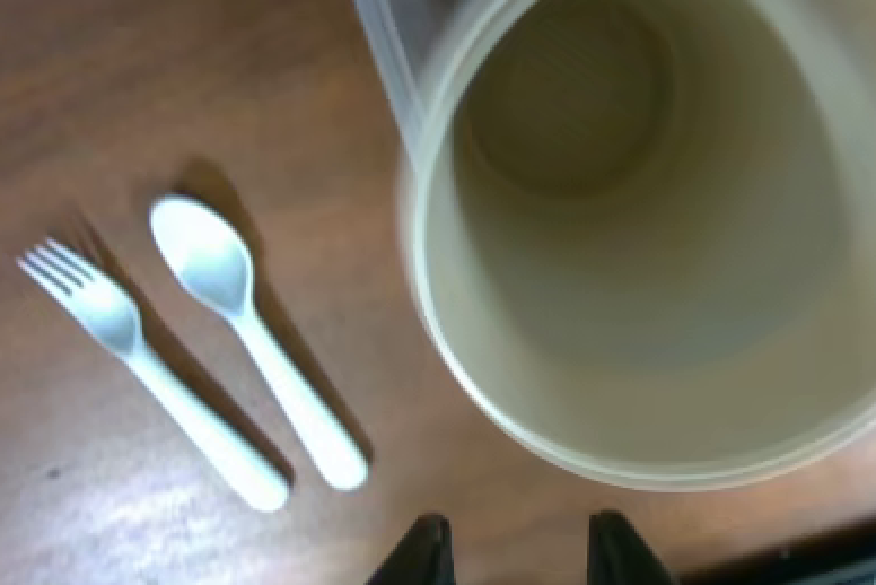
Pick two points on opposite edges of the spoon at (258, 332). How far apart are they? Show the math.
Physical span ≈ 15.9 cm
Opposite edges: (168, 196), (359, 484)
Span in pixels = sqrt((359 - 168)^2 + (484 - 196)^2) = 346 px
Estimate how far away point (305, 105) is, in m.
0.293
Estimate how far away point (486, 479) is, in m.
0.368
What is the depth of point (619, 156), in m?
0.287
